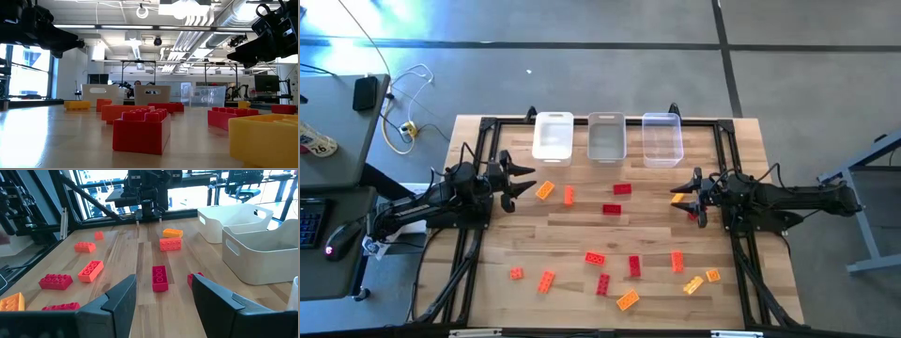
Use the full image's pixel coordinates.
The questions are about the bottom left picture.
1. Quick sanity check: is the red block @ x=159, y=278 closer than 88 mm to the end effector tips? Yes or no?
No
